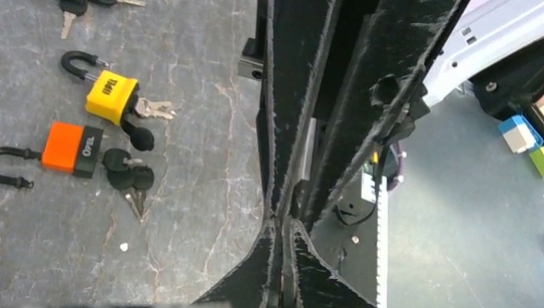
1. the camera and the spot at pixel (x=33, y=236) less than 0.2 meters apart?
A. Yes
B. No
B. No
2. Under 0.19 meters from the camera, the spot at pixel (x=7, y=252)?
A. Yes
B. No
B. No
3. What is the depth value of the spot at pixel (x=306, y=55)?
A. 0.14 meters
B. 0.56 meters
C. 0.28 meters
A. 0.14 meters
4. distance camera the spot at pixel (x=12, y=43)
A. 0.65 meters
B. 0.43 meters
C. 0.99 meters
B. 0.43 meters
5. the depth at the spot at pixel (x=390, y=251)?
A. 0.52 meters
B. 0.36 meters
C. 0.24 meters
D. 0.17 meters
A. 0.52 meters
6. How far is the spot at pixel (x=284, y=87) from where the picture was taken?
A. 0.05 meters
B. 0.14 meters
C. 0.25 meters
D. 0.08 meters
B. 0.14 meters
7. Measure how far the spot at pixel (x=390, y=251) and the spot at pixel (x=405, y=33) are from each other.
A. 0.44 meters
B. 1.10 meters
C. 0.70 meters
A. 0.44 meters
